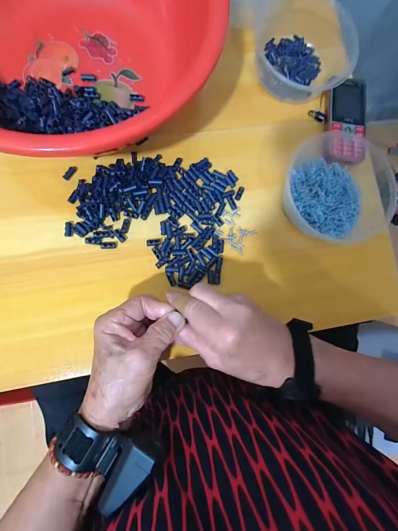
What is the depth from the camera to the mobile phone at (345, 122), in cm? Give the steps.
Opposite edges: (347, 79), (346, 165)
True size across the view ≈ 12.7 cm
Apparent size = √((347 - 346)² + (165 - 79)²) = 86 px
Focal length ≈ 260 px
Distance = focal length · true size / apparent size = 260 · 12.7 / 86 = 38.4 cm
